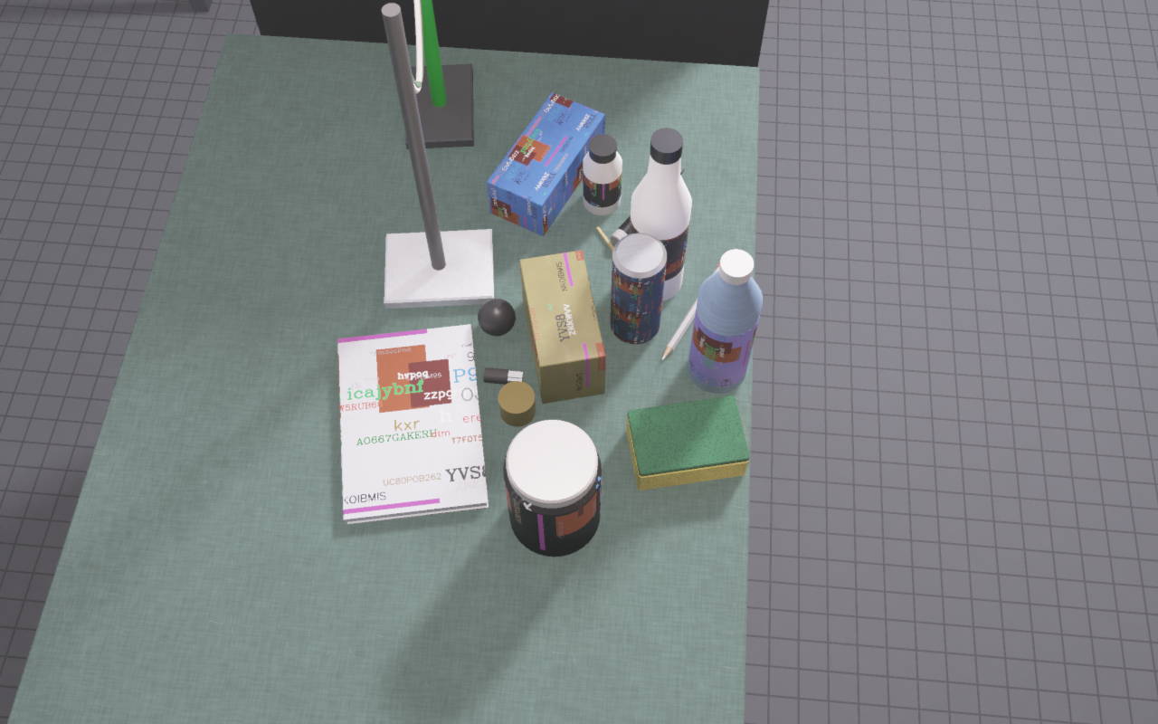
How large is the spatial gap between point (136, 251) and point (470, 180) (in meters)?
1.340

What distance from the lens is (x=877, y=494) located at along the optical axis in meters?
2.203

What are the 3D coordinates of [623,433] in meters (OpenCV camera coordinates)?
(0.045, 0.072, 1.228)

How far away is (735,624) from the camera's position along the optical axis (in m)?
1.129

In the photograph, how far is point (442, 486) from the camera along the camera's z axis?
1186 millimetres

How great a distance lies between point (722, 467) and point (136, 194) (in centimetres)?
179.9

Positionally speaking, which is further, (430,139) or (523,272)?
(430,139)

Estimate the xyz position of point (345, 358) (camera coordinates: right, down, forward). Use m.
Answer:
(-0.242, -0.003, 1.257)

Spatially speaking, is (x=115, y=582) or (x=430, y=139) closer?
(x=115, y=582)

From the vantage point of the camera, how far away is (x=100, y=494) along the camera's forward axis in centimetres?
119.8

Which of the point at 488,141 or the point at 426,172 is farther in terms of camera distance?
the point at 488,141

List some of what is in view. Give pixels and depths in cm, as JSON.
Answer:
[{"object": "box", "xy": [563, 327], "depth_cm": 119.8}, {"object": "sponge", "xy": [687, 442], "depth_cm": 117.7}]

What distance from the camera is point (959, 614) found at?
2.092m

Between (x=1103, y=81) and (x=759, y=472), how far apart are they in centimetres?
125.8

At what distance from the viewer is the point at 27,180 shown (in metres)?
2.568

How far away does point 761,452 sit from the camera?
2.245m

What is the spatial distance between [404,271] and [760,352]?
1.176 m

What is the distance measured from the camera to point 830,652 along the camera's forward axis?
2.059m
